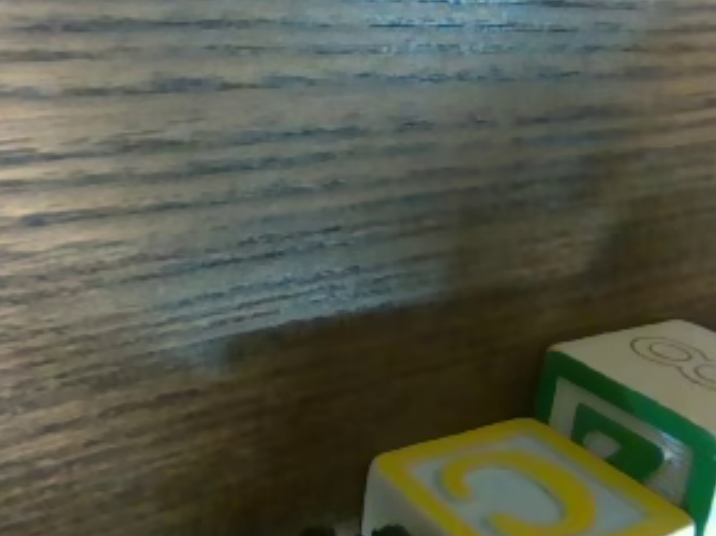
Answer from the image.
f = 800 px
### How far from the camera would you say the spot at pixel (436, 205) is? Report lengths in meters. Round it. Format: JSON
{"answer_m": 0.10}

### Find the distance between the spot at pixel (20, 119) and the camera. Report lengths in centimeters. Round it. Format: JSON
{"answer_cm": 7}

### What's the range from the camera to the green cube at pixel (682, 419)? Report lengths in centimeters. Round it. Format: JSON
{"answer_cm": 10}

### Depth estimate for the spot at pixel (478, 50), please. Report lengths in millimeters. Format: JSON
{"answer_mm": 95}

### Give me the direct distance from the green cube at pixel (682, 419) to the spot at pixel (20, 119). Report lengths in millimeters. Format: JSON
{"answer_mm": 80}

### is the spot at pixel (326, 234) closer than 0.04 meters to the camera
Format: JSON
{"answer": false}

